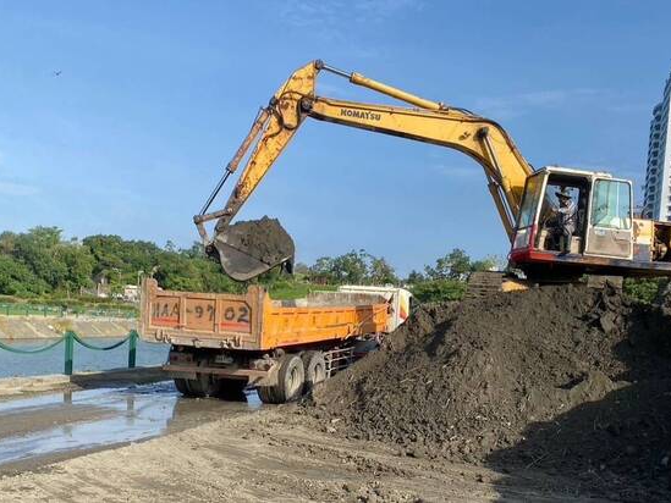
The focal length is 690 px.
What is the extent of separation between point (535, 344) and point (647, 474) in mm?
2900

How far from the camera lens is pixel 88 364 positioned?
78.2 feet

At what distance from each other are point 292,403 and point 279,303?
406 centimetres

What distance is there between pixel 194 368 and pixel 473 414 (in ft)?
18.7

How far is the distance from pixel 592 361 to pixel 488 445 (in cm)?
239

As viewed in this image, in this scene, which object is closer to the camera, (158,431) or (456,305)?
(158,431)

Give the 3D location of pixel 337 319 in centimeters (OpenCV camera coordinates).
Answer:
(6, 140, 1432)

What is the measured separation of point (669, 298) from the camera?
13.7m

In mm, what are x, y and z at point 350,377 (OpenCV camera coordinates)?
(226, 1923, 10524)

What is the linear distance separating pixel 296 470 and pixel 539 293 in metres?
5.46

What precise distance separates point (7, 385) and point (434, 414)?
27.6ft

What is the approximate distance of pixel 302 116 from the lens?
13760mm

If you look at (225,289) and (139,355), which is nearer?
(139,355)

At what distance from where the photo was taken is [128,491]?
623 centimetres

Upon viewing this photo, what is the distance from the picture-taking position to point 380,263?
2361 inches

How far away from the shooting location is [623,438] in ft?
24.3

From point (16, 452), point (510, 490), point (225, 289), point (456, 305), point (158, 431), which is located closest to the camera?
point (510, 490)

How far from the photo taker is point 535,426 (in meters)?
7.95

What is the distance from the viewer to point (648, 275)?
41.4 ft

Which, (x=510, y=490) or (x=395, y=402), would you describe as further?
(x=395, y=402)

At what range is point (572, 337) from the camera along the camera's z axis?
9.78 m

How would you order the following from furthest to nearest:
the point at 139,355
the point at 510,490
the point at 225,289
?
1. the point at 225,289
2. the point at 139,355
3. the point at 510,490

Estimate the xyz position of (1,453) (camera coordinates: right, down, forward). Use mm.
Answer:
(-3711, 2254, 7880)
